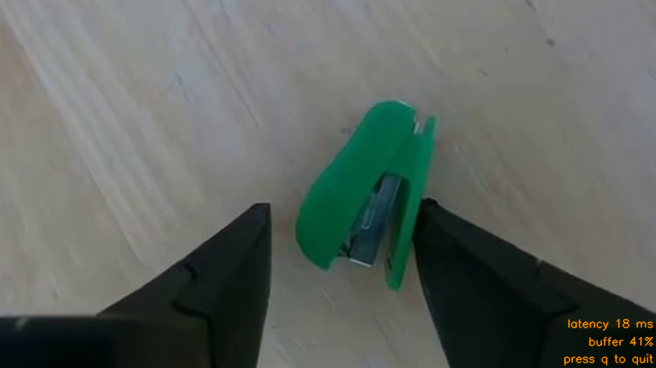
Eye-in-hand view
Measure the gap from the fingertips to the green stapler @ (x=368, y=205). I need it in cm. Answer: 1.6
